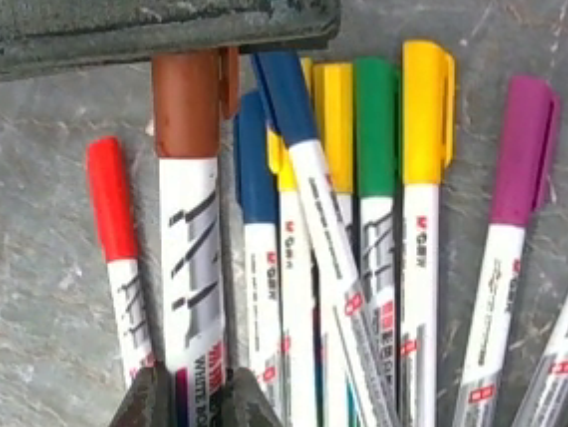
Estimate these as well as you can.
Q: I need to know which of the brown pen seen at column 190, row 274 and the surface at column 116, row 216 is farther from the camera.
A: the surface at column 116, row 216
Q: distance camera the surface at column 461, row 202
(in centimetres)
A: 23.7 centimetres
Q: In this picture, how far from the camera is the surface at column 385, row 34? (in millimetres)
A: 249 millimetres
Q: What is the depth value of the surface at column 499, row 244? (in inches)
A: 8.8 inches
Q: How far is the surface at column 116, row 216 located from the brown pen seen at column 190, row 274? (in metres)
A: 0.131 metres
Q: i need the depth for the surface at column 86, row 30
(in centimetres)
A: 11.7 centimetres
